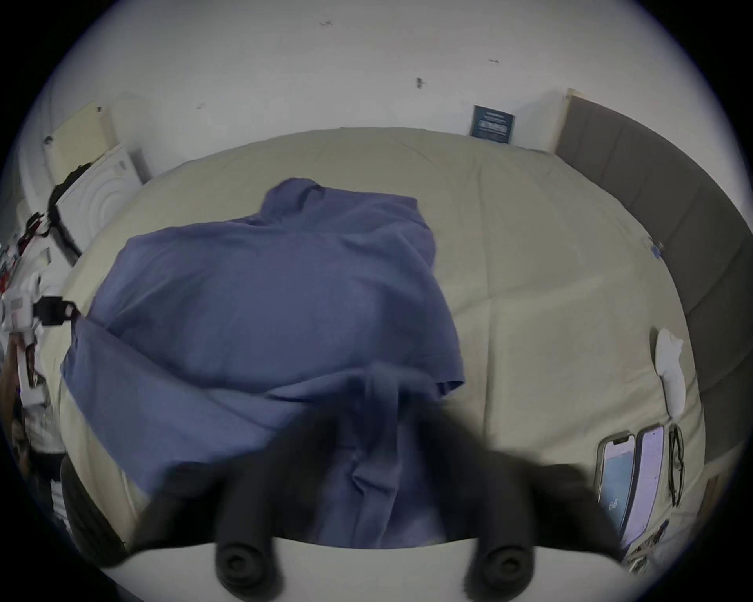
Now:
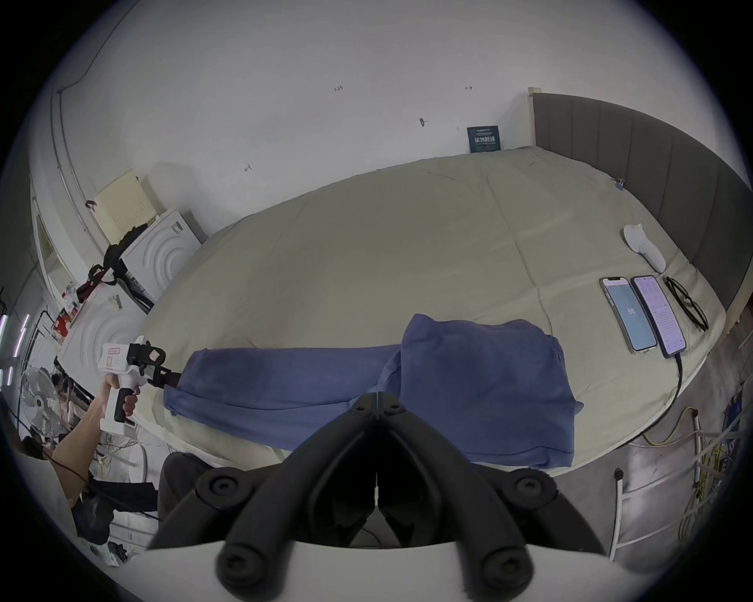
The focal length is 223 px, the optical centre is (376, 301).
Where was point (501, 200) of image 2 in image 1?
[493, 215]
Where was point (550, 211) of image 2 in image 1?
[572, 265]
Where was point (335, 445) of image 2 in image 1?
on the gripper
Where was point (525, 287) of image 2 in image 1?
hidden
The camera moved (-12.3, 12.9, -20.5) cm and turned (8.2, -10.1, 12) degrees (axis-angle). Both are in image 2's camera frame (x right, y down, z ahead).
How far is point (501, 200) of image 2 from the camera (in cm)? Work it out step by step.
Match in image 1: (493, 215)
Lens distortion: too large to triangulate
Depth by eye ≈ 45.6 cm
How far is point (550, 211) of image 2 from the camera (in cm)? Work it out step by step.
Match in image 1: (572, 265)
Lens distortion: too large to triangulate
Depth by eye ≈ 37.7 cm
